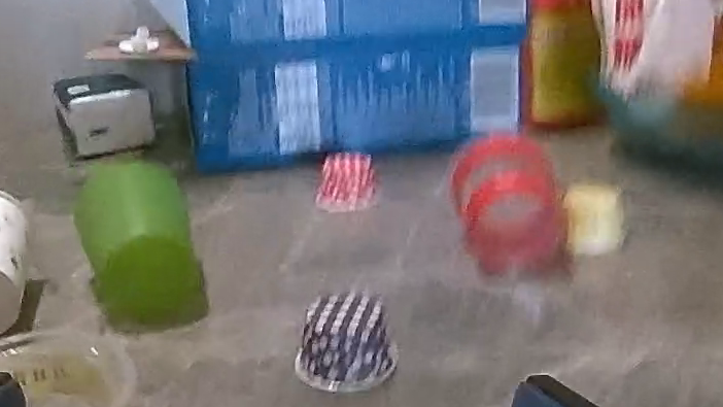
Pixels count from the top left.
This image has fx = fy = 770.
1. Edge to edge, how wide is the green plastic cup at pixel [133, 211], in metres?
About 0.062 metres.
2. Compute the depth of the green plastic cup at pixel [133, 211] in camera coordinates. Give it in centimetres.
About 44.3 centimetres.
